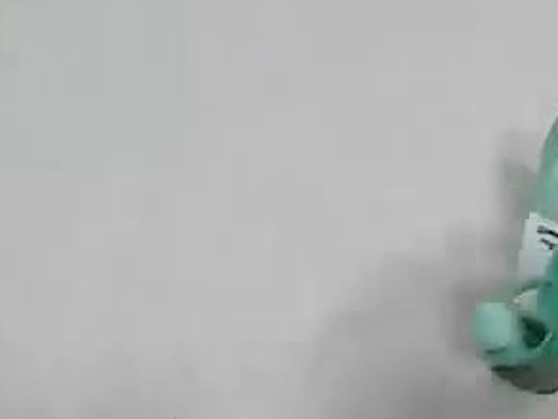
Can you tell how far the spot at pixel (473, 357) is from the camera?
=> 0.236 meters.
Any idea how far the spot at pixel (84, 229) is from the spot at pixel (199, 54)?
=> They're about 0.076 meters apart.
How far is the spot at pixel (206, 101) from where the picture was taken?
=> Around 0.289 meters.
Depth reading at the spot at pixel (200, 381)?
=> 0.236 meters or so.
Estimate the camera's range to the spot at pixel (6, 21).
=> Estimated at 0.314 meters.
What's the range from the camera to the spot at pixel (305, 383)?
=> It's 0.235 meters away.
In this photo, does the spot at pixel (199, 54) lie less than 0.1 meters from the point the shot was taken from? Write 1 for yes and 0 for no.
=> 0
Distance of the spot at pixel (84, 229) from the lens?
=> About 0.266 meters from the camera.
